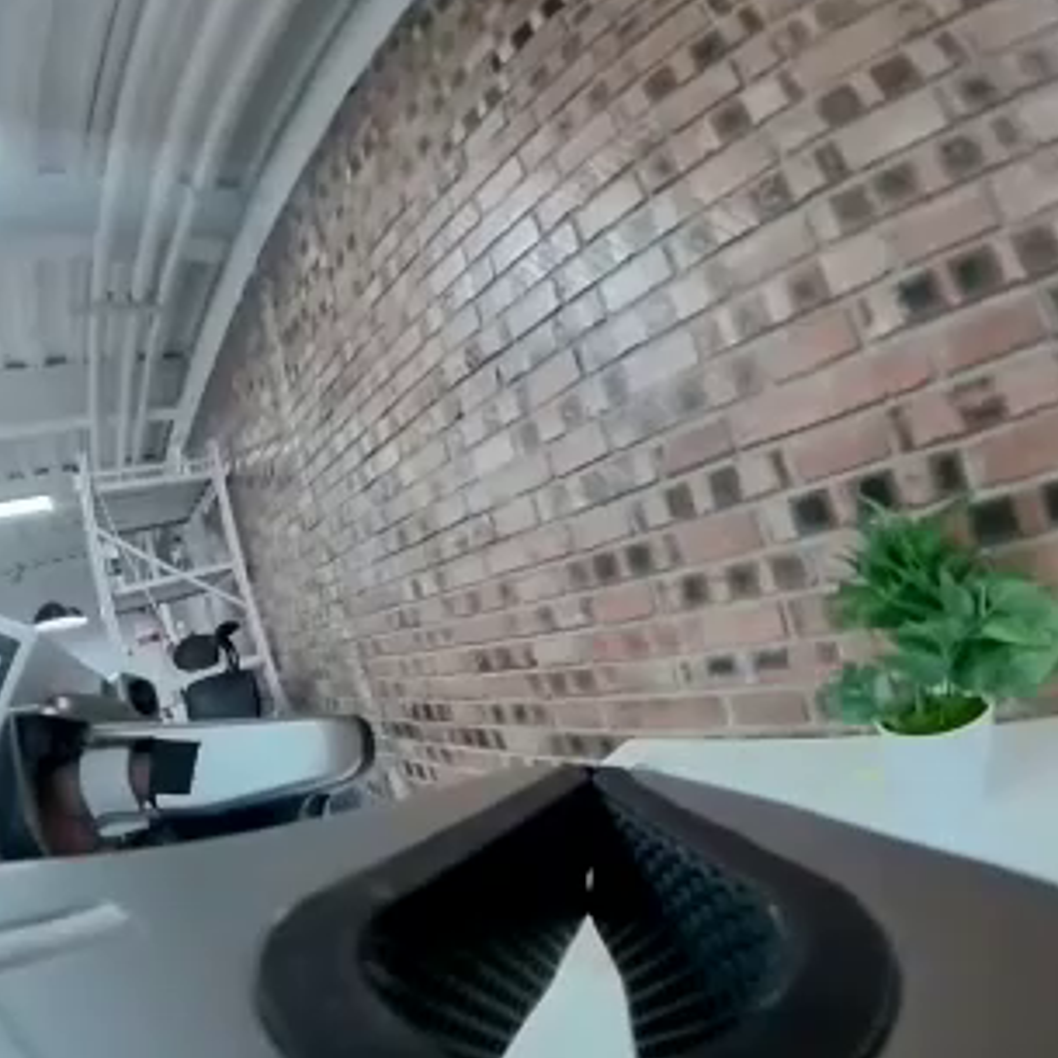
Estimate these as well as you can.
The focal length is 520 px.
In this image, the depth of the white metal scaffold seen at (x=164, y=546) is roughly 2339 mm.
